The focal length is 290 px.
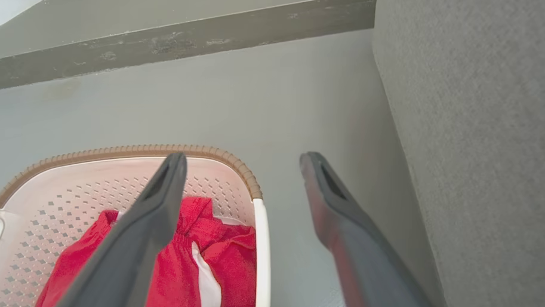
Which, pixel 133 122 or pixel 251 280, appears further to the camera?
pixel 133 122

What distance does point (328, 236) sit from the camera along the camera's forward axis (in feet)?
0.293

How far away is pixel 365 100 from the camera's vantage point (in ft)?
1.467

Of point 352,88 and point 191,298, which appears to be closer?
point 191,298

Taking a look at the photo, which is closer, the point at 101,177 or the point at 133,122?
the point at 101,177

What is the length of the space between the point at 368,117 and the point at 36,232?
17.48 inches

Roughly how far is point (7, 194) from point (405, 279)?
1.223 feet

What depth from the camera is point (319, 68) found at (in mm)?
491

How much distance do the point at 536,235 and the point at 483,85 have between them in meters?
0.077

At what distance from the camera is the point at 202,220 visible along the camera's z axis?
1.089 feet

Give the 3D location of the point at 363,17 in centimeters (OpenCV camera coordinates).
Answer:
(15.2, -22.8, 50.4)

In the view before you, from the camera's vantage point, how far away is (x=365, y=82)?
1.526 ft

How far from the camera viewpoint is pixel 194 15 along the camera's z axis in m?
0.494

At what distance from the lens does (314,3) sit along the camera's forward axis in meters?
0.477

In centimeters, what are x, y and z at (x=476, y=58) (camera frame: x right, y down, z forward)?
(11.2, -5.3, 17.3)

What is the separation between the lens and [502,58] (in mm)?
155

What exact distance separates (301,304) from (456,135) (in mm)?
232

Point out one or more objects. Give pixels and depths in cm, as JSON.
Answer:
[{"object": "basket", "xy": [121, 152], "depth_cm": 27.7}, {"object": "sofa", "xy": [508, 102], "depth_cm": 15.2}]
